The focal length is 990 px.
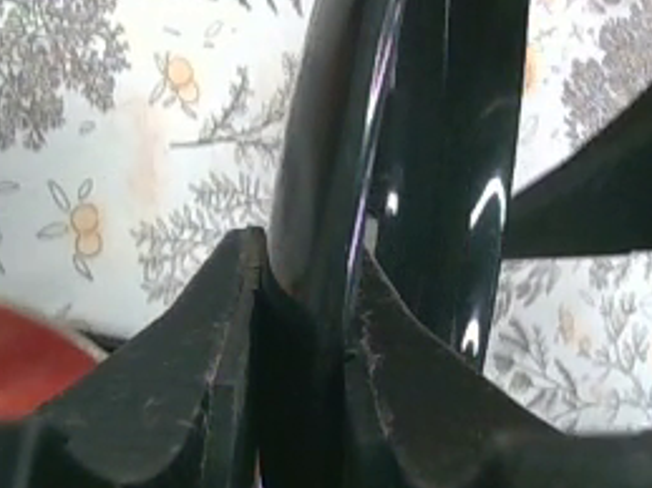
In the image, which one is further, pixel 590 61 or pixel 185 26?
pixel 590 61

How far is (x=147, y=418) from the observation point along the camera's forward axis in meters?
0.08

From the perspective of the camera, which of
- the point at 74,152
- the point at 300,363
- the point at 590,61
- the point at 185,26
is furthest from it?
the point at 590,61

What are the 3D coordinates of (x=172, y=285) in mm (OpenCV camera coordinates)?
(-51, 13, 328)

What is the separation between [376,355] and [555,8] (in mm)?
423

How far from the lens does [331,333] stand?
0.11 meters

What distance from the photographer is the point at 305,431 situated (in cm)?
11.1

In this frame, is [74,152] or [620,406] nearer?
[74,152]

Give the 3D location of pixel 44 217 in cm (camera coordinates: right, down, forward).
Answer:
(-8.5, -0.8, 29.6)

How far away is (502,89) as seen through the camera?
0.698 ft

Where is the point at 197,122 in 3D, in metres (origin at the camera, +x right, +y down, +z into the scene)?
(-0.044, -0.042, 0.335)

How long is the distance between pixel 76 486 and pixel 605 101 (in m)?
0.51

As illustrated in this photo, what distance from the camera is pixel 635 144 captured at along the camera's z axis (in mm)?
305

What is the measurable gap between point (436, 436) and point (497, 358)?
38.1 centimetres

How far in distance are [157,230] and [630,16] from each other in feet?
1.09

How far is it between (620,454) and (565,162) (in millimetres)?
289

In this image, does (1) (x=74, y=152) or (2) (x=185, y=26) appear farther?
(2) (x=185, y=26)

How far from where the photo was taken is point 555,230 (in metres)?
0.32

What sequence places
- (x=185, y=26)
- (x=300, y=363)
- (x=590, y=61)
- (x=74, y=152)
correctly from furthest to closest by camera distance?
(x=590, y=61) → (x=185, y=26) → (x=74, y=152) → (x=300, y=363)

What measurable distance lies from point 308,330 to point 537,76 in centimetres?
38.9

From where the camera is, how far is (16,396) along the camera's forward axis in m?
0.26

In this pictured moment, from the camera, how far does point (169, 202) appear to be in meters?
0.33

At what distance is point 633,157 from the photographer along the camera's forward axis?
307mm
